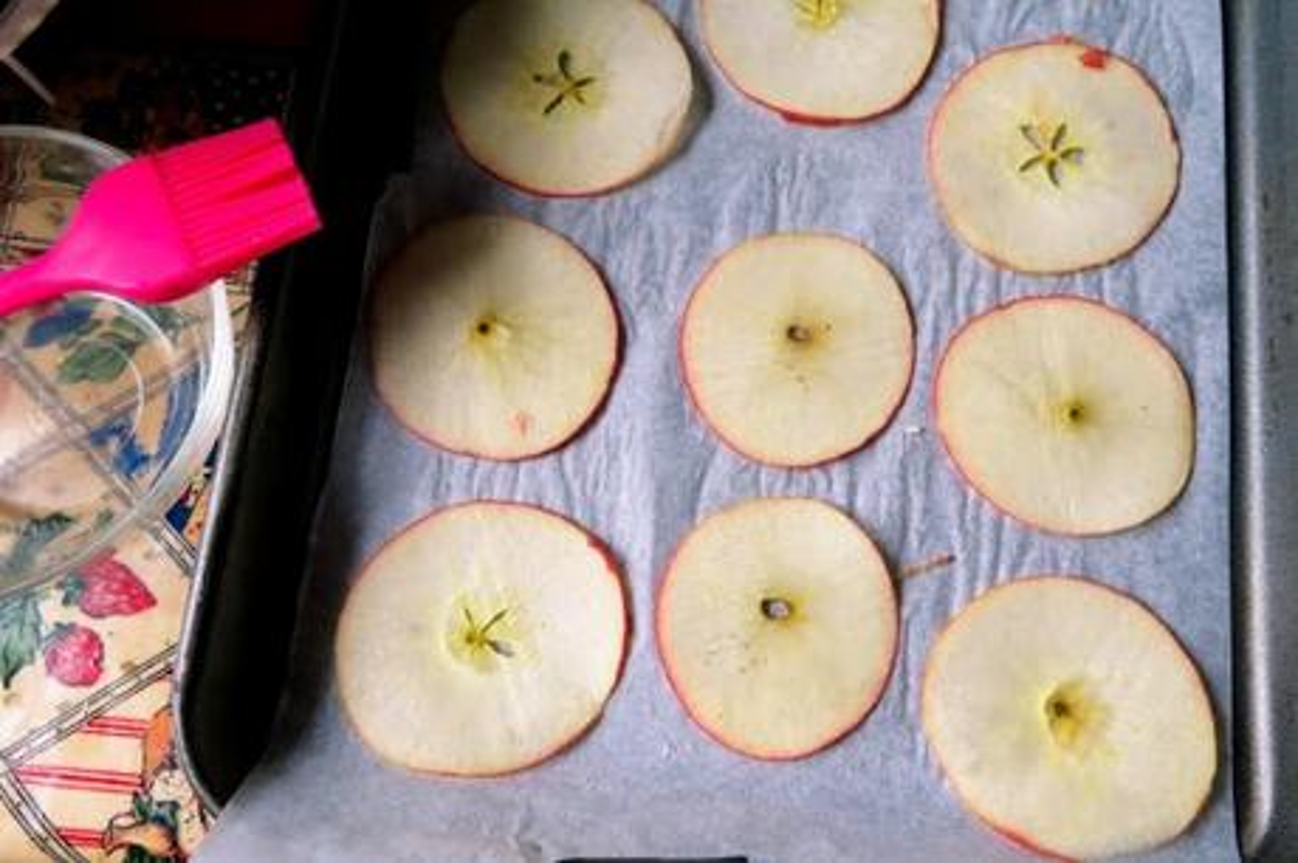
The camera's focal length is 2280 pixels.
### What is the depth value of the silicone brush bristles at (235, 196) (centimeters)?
54.7

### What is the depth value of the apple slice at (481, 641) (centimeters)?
56.7

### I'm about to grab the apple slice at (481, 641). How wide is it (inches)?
3.0

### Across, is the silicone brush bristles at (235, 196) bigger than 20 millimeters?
yes

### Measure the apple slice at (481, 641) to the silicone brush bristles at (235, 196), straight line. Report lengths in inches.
4.9

